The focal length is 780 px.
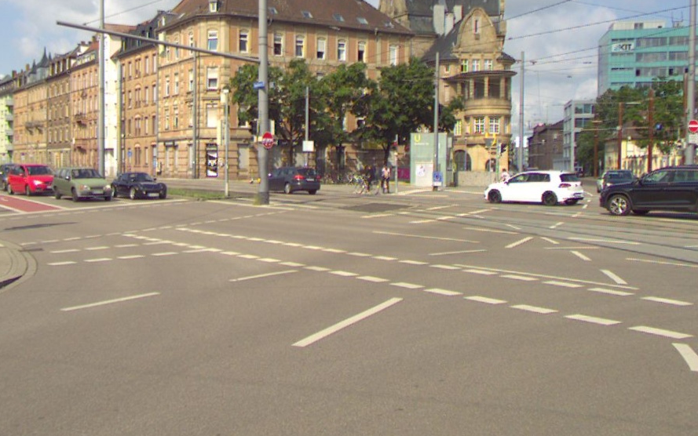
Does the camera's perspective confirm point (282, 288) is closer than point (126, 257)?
Yes

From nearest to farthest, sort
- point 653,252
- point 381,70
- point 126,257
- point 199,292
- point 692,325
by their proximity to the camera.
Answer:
1. point 692,325
2. point 199,292
3. point 126,257
4. point 653,252
5. point 381,70

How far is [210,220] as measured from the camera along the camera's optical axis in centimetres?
2182

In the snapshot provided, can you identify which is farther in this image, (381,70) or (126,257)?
(381,70)

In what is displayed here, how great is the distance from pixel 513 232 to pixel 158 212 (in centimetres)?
1168

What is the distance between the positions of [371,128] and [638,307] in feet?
221

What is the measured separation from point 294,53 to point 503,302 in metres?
70.8

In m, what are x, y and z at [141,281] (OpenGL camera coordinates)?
(-2.82, -0.84, -10.37)

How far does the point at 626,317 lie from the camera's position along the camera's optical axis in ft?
27.8

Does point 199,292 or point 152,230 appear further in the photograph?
point 152,230

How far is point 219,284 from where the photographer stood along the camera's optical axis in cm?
1012

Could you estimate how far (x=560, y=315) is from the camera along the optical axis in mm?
8539

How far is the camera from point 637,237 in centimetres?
1850

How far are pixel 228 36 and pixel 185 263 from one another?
208 ft

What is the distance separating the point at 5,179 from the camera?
3674 centimetres

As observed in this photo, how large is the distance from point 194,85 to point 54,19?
160ft

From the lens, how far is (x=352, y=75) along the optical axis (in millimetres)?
71575

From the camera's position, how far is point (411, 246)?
1544cm

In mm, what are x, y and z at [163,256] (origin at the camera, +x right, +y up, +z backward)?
(-3218, -668, -13304)

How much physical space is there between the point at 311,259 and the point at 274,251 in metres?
1.43

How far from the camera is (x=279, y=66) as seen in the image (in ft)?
251

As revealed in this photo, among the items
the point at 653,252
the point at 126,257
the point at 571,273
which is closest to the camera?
the point at 571,273

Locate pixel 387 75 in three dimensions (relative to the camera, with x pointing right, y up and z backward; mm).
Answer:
(3384, 12761, -73801)
